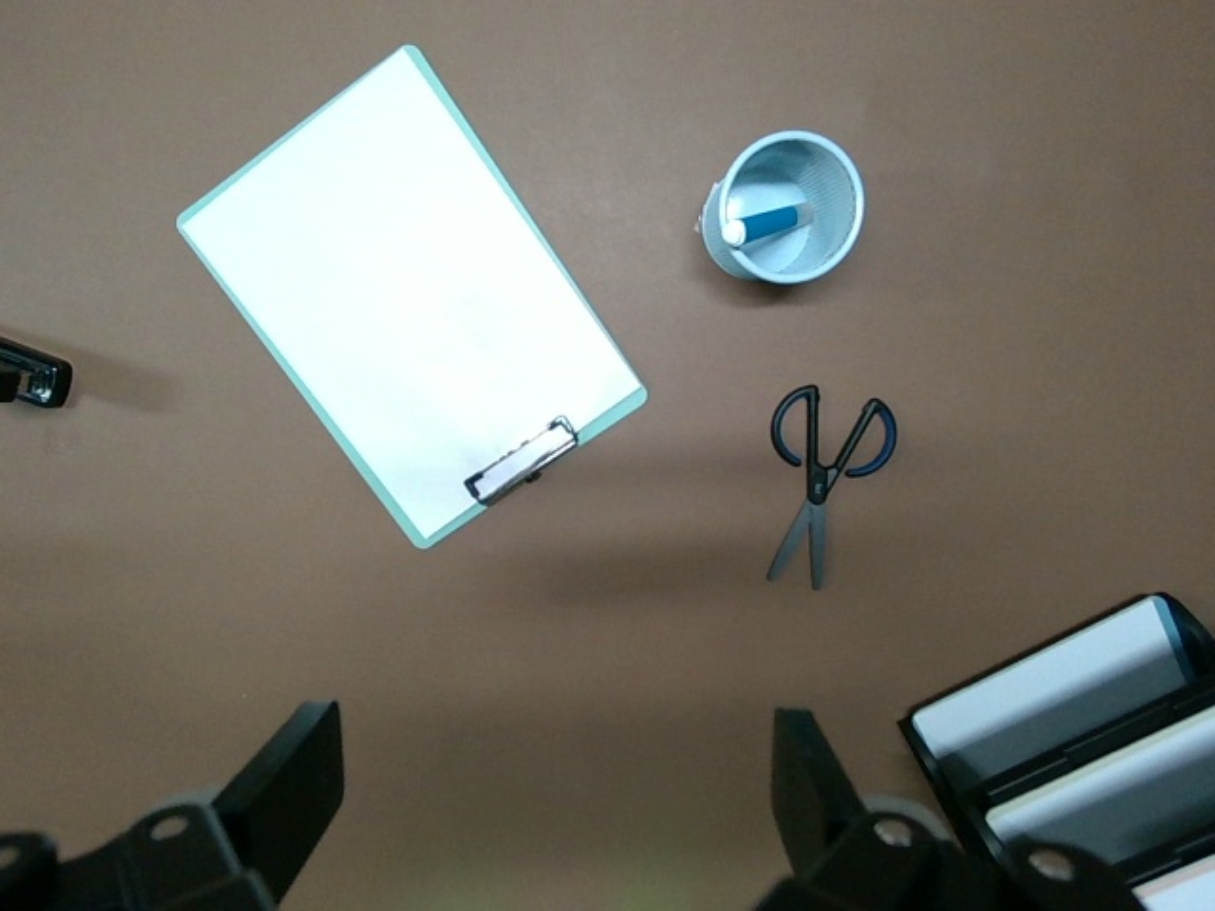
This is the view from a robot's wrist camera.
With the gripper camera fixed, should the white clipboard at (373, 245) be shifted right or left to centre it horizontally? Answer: Right.
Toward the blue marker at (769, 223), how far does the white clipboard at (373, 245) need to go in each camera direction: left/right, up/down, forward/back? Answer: 285 mm to the right, 1 mm up and 48 mm back.
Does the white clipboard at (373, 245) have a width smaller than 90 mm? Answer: No.
